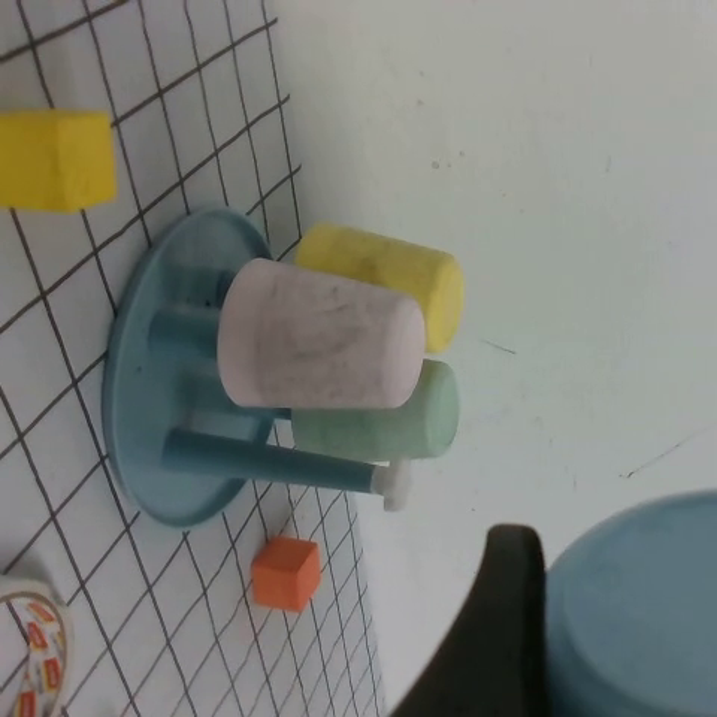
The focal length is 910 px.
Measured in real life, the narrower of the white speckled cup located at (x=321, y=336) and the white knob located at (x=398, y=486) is the white knob.
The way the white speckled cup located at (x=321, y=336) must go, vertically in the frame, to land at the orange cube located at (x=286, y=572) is down.
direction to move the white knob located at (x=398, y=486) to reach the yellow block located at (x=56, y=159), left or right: left
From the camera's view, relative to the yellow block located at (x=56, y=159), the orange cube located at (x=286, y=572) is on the right.
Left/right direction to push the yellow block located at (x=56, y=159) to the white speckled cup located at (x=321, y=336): right.
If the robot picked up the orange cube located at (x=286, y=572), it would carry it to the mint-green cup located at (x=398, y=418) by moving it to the right in the frame.
